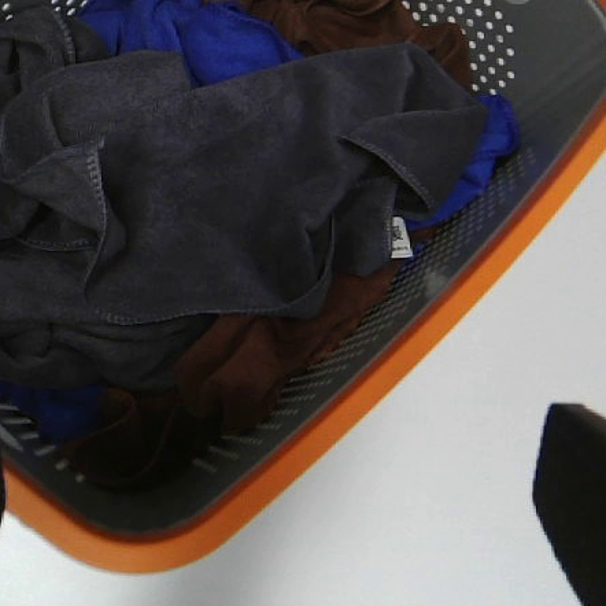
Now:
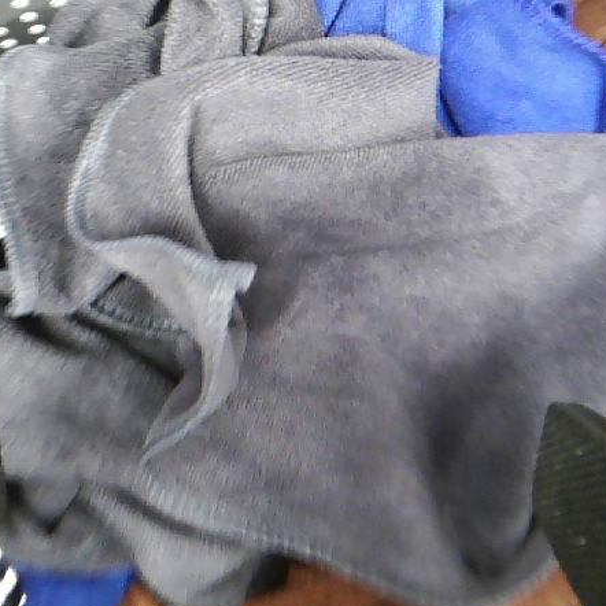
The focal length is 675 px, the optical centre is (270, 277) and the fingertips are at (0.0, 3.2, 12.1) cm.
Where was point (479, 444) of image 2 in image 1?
[275, 243]
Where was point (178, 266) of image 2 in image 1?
[64, 161]
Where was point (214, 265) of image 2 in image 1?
[82, 144]
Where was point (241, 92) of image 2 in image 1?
[73, 84]
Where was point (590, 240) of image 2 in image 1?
[294, 118]
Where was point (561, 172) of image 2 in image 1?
[266, 88]
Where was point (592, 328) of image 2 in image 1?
[312, 162]
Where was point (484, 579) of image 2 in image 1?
[297, 295]
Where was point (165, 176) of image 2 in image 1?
[44, 136]
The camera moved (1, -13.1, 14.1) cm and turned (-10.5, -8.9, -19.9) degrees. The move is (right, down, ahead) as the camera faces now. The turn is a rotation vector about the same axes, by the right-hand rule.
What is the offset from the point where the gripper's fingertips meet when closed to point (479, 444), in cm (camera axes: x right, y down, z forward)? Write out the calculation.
Match in image 1: (275, 243)
Lens distortion: small
Corrected for the turn = (275, 243) rotated by (10.5, 8.9, 19.9) degrees = (414, 140)
Disparity in y = 140 - 444 = -304 px
Pixels from centre = 140 - 277 = -137 px
Depth = (focal length · move down - pixels from centre · move ahead) / disparity = (675 · (-13.1) - (-137) · 14.1) / (-304) = (-8842.5 - (-1931.7)) / (-304) = -6910.8 / (-304) = 22.7 cm
Right of the camera = (x - centre x) · depth / focal length = (479 - 270) · 22.7 / 675 = 7.0 cm
Down from the camera = (y - centre y) · depth / focal length = (444 - 277) · 22.7 / 675 = 5.6 cm
From the fingertips = (right, down, depth) - fingertips = (7.0, 5.6, 22.7) - (0.0, 3.2, 12.1) = (7.0, 2.4, 10.6) cm
Between the fingers? no
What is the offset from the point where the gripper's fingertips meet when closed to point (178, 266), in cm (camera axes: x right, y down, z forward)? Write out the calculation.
Match in image 1: (64, 161)
Lens distortion: small
Corrected for the turn = (64, 161) rotated by (10.5, 8.9, 19.9) degrees = (238, -12)
Disparity in y = -12 - 266 = -278 px
Pixels from centre = -12 - 277 = -289 px
Depth = (focal length · move down - pixels from centre · move ahead) / disparity = (675 · (-13.1) - (-289) · 14.1) / (-278) = (-8842.5 - (-4074.9)) / (-278) = -4767.6 / (-278) = 17.1 cm
Right of the camera = (x - centre x) · depth / focal length = (178 - 270) · 17.1 / 675 = -2.3 cm
Down from the camera = (y - centre y) · depth / focal length = (266 - 277) · 17.1 / 675 = -0.3 cm
From the fingertips = (right, down, depth) - fingertips = (-2.3, -0.3, 17.1) - (0.0, 3.2, 12.1) = (-2.3, -3.5, 5.0) cm
Between the fingers? no
